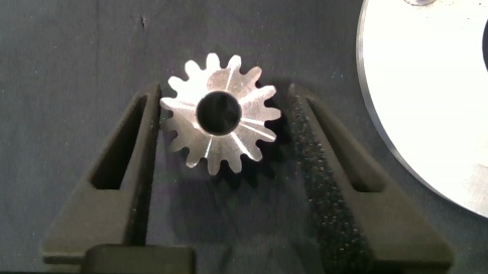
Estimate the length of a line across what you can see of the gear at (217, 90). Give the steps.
True size: about 3.9 cm
Edges: (213, 53), (227, 161)
Size in the image = sqrt((227 - 213)^2 + (161 - 53)^2) = 109 px
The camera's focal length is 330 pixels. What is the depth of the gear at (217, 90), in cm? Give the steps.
Depth = focal length * true size / size in the image = 330 * 3.9 / 109 = 11.8 cm
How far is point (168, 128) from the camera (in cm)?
11.5
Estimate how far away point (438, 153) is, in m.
0.124
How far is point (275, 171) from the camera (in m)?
0.136
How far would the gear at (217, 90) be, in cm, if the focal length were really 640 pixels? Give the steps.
Depth = focal length * true size / size in the image = 640 * 3.9 / 109 = 22.9 cm
